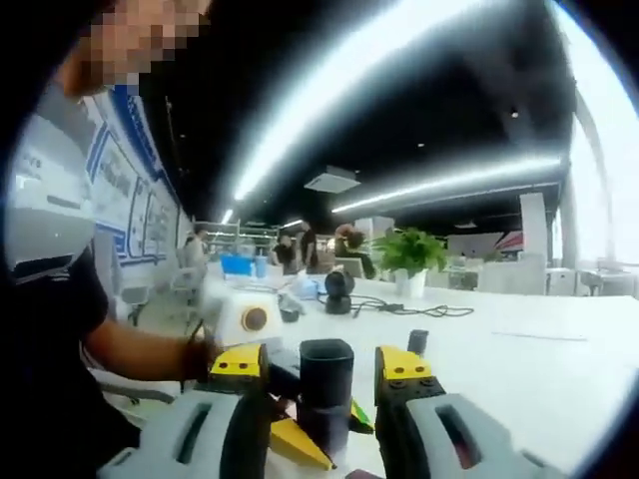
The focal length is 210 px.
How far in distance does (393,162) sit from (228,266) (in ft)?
10.39

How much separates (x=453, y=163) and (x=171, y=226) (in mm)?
5680

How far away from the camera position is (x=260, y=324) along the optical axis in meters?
0.18

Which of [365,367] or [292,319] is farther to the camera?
[292,319]

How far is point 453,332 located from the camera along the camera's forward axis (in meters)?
0.42

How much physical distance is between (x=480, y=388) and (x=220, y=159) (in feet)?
13.41

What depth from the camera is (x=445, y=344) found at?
0.36m

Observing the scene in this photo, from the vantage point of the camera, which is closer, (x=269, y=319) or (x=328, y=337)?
(x=269, y=319)

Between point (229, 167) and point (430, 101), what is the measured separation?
3.52m

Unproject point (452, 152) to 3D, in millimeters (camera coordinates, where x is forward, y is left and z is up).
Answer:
(2739, -1992, 1496)

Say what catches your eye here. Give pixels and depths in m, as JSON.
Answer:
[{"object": "black cap", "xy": [326, 373], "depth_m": 0.097}, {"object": "green potted plant", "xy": [409, 260], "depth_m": 0.869}]

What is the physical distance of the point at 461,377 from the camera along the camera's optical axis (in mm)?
225

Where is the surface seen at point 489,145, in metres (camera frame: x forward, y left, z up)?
(2.264, -2.464, 1.533)

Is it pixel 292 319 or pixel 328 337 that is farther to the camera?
pixel 292 319

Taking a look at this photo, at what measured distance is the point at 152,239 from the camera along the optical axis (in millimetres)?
2556

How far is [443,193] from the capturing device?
406.3cm

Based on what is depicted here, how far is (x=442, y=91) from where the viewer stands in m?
1.62

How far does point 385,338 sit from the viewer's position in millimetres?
426
